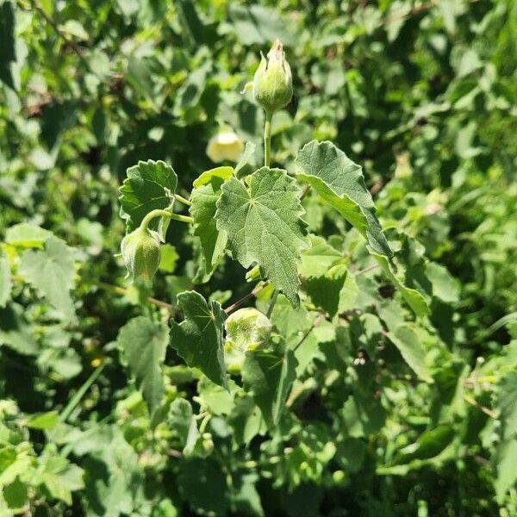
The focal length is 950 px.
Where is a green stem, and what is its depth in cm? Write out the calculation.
Location: (80, 393)
Opposite edges: (60, 420), (103, 364)
Apparent size = √((103 - 60)² + (420 - 364)²) = 71 px
True size ≈ 2.8 cm
Depth = focal length × true size / apparent size = 950 × 2.8 / 71 = 37.5 cm
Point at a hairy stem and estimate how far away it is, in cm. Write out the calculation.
Location: (267, 139)
Opposite edges: (266, 166), (268, 111)
Apparent size = √((268 - 266)² + (166 - 111)²) = 55 px
True size ≈ 1.5 cm
Depth = focal length × true size / apparent size = 950 × 1.5 / 55 = 25.9 cm
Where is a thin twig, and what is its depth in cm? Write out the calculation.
Location: (149, 298)
Opposite edges: (97, 283), (177, 308)
Apparent size = √((177 - 97)² + (308 - 283)²) = 84 px
True size ≈ 3.1 cm
Depth = focal length × true size / apparent size = 950 × 3.1 / 84 = 35.1 cm
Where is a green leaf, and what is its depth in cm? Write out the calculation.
Location: (265, 226)
Opposite edges: (248, 177), (295, 305)
Apparent size = √((295 - 248)² + (305 - 177)²) = 136 px
True size ≈ 3.5 cm
Depth = focal length × true size / apparent size = 950 × 3.5 / 136 = 24.4 cm
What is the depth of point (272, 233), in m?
0.25
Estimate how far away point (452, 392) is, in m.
0.33
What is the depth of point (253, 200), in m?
0.25
